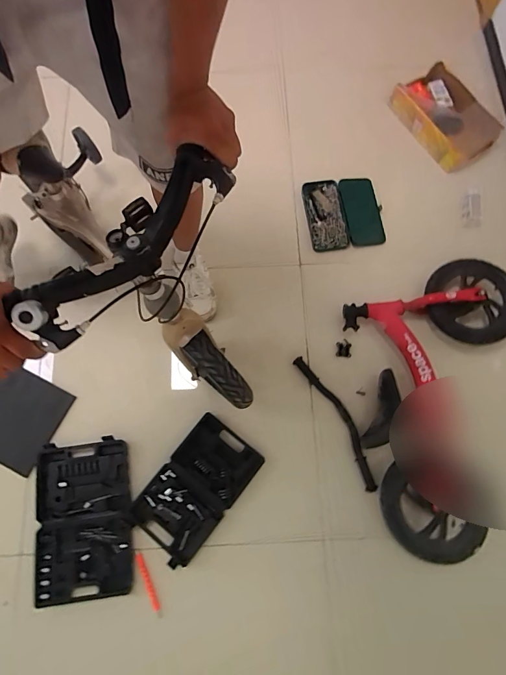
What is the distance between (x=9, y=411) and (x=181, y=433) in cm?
52.9

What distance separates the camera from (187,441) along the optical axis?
1.027 metres

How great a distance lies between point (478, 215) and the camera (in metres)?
1.169

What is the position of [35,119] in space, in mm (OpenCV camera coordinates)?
(-423, -423, 718)

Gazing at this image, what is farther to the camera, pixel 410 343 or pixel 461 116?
pixel 461 116

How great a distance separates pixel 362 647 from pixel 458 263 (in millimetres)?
1083

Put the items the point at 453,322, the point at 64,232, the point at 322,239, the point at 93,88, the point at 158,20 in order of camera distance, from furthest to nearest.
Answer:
the point at 322,239 → the point at 453,322 → the point at 64,232 → the point at 93,88 → the point at 158,20

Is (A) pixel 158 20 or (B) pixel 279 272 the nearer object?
(A) pixel 158 20

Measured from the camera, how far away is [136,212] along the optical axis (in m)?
0.931

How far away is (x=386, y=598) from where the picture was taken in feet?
3.063

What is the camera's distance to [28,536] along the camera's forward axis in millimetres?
968

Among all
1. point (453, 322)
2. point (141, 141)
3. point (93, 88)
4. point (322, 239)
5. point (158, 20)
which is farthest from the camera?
point (322, 239)

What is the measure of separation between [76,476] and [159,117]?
35.68 inches

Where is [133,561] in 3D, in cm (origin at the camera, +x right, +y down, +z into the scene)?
(-30.8, 57.8, 95.6)

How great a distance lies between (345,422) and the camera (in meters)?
1.050

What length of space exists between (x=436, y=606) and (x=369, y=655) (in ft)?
0.686

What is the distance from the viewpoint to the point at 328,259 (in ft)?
3.904

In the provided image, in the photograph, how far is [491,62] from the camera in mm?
1350

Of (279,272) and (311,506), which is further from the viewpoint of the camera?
(279,272)

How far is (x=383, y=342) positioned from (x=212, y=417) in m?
0.542

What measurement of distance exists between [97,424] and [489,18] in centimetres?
192.0

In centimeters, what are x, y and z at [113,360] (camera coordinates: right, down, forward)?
(-39.7, 6.6, 105.4)

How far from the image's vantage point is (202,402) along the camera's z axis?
1.067 m
